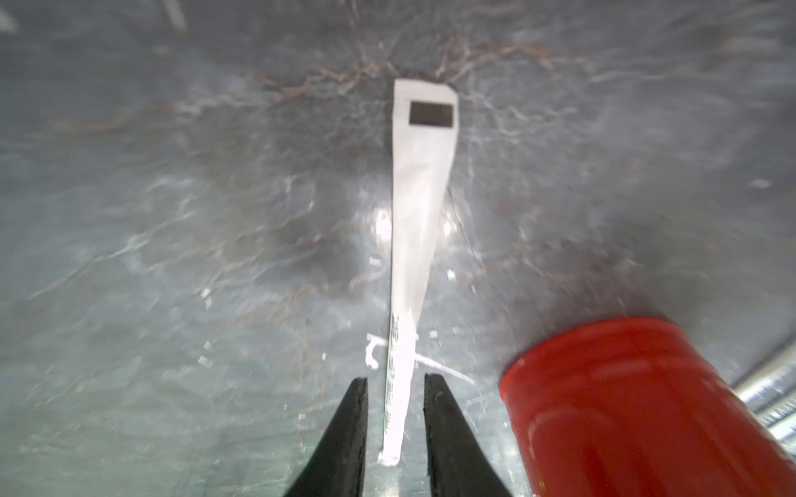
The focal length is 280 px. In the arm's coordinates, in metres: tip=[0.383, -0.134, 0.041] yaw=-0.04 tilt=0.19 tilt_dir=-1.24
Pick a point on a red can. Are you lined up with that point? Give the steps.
Red can: pixel (631, 421)
Where the gripper would land: (393, 332)
Error right in the image ~ 0.080 m
Error up in the image ~ -0.008 m
Image right, in the arm's axes = (cos(yaw), sin(yaw)) = (cos(-0.04), sin(-0.04)) = (0.999, -0.040)
Image up, in the arm's axes = (-sin(yaw), cos(yaw)) = (0.040, 0.999)
Move = error right * image right + error up * image up = 0.080 * (0.999, -0.040) + (-0.008) * (0.040, 0.999) = (0.080, -0.011) m
New position = tip + move = (0.383, -0.134) + (0.080, -0.011) = (0.463, -0.145) m
Length of the move = sqrt(0.080**2 + (-0.011)**2) = 0.081 m
Lined up (within 0.02 m)? 0.081 >= 0.02, so no
